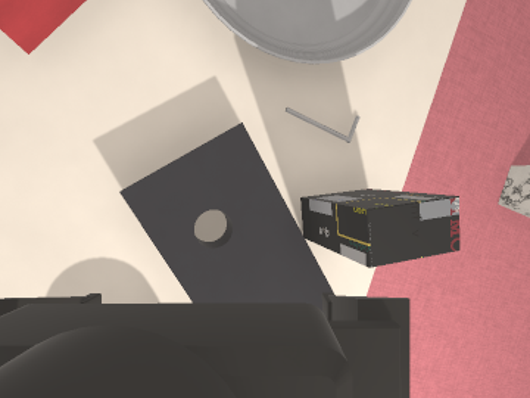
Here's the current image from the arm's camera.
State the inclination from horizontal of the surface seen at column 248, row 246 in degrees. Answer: 0
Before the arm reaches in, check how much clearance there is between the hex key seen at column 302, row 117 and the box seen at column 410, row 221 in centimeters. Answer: 5.0
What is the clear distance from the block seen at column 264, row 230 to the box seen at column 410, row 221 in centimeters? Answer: 0.7
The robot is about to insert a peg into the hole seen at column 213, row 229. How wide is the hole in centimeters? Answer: 3.4
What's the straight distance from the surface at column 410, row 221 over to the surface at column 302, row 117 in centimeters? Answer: 15.0
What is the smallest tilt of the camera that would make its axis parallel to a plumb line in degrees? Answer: 18
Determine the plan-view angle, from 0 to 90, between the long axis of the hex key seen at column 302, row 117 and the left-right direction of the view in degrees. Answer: 22
